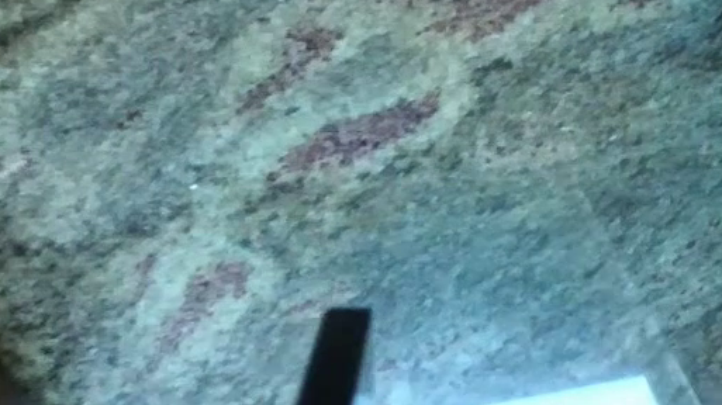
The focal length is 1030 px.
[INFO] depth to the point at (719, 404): 54.9 cm
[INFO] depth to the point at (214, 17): 49.2 cm
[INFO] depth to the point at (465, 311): 53.5 cm
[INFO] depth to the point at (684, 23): 48.4 cm
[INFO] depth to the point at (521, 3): 48.4 cm
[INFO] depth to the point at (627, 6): 48.3 cm
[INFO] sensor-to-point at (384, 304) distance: 53.5 cm
